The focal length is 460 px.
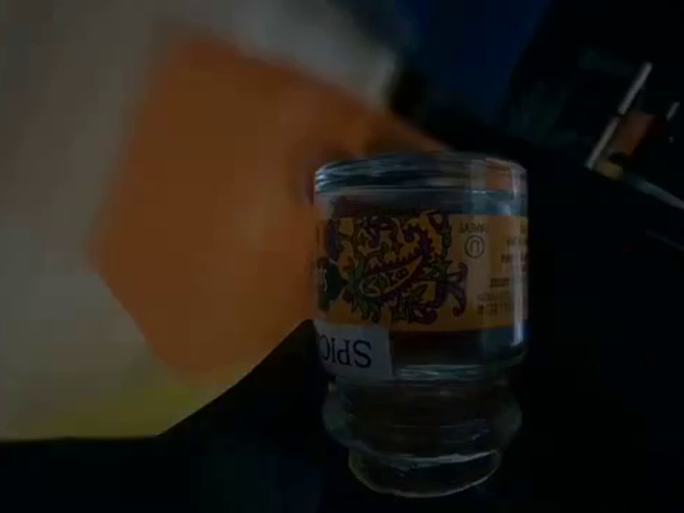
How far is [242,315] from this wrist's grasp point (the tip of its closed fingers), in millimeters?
222

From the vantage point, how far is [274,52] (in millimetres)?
218

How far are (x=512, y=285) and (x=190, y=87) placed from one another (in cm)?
16.1

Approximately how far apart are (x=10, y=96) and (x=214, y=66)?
7.5 cm

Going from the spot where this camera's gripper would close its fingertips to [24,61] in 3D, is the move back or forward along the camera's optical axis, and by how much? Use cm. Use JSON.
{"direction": "forward", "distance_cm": 3.5}

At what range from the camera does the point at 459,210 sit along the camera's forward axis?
0.255 feet

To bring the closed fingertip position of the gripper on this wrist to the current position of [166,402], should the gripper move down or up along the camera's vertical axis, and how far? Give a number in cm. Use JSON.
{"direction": "down", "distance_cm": 7.1}

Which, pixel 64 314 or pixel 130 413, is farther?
pixel 130 413

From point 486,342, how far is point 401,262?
21 millimetres

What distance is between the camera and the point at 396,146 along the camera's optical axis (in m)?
0.285

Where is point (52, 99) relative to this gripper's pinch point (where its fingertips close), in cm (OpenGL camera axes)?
(-11.1, 7.0, -4.6)

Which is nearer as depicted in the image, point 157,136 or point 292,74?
point 157,136

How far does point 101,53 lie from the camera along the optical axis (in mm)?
159

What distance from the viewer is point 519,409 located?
0.083 meters

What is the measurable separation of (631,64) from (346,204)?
2.447 meters

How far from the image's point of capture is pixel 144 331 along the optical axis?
245 millimetres

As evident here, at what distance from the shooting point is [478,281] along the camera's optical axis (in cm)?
7.9

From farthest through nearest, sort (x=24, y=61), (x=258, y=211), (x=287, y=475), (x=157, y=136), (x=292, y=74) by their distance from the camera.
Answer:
(x=258, y=211) → (x=292, y=74) → (x=157, y=136) → (x=24, y=61) → (x=287, y=475)

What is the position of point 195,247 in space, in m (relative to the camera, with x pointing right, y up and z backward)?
(-0.074, 0.005, -0.242)

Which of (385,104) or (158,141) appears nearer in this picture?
(158,141)

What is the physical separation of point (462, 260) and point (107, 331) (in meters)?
0.200

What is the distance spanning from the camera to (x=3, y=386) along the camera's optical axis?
0.195m

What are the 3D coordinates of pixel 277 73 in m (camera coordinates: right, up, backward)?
(-0.031, 0.088, -0.225)

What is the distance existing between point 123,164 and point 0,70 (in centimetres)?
5.1

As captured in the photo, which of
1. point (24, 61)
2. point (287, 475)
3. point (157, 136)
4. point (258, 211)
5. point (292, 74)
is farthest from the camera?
point (258, 211)

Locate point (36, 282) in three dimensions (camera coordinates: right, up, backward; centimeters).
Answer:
(-11.6, -1.0, -18.3)

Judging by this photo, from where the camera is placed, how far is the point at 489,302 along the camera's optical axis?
0.260 ft
